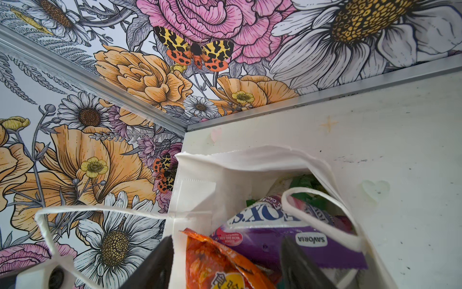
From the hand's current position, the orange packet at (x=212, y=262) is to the left.
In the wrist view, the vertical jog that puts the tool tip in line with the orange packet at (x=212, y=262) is 2.1 inches down.
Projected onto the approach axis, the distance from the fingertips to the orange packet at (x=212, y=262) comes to 0.9 inches.
